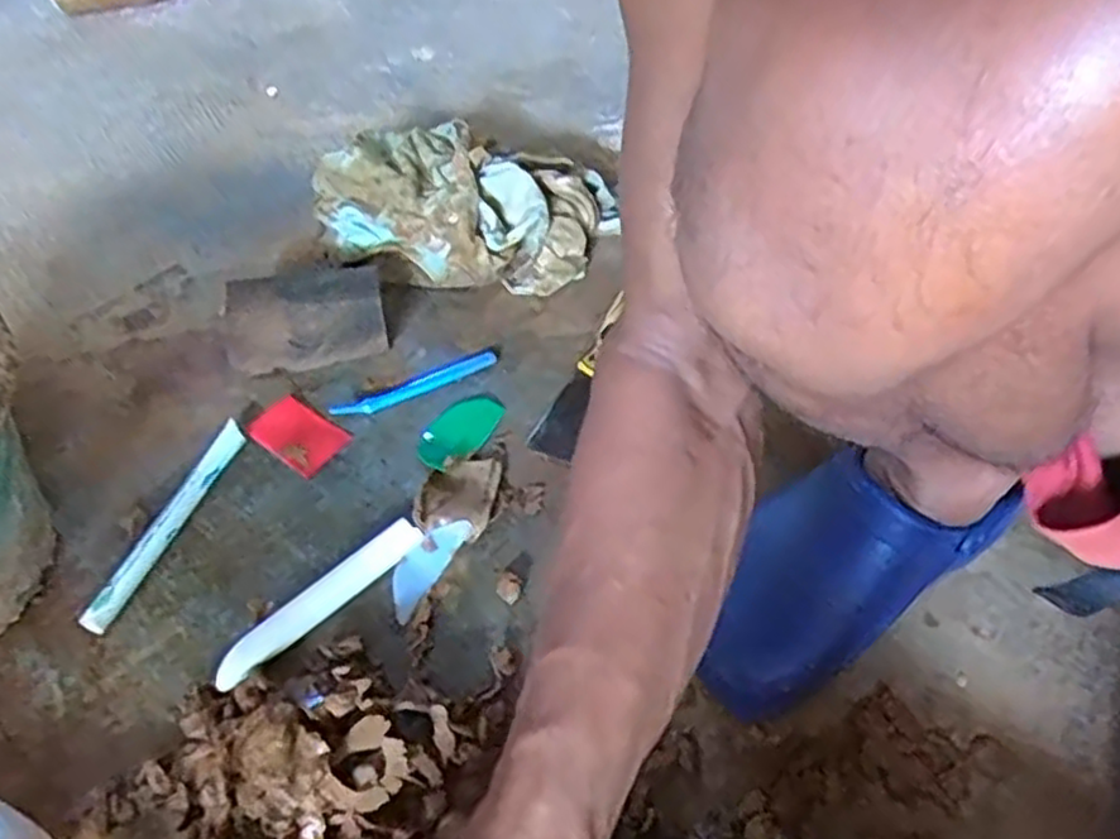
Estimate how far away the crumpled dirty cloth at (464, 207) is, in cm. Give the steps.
Edges: (318, 160), (590, 259)
True size across the line of sight: about 25.9 cm
Size in the image = sqrt((590 - 318)^2 + (259 - 160)^2) = 289 px
Focal length: about 840 px
Distance = focal length * true size / size in the image = 840 * 25.9 / 289 = 75.3 cm
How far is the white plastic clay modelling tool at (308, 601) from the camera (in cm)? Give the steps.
Edges: (213, 681), (417, 528)
True size across the line of sight: about 16.3 cm
Size in the image = sqrt((417 - 213)^2 + (681 - 528)^2) = 255 px
Distance = focal length * true size / size in the image = 840 * 16.3 / 255 = 53.7 cm
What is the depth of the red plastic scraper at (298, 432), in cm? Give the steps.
Edges: (264, 409), (331, 459)
True size across the line of sight: about 6.3 cm
Size in the image = sqrt((331 - 264)^2 + (459 - 409)^2) = 84 px
Distance = focal length * true size / size in the image = 840 * 6.3 / 84 = 63.0 cm
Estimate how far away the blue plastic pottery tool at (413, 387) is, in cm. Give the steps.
Edges: (332, 415), (497, 353)
True size across the line of sight: about 13.9 cm
Size in the image = sqrt((497 - 332)^2 + (415 - 353)^2) = 176 px
Distance = focal length * true size / size in the image = 840 * 13.9 / 176 = 66.3 cm
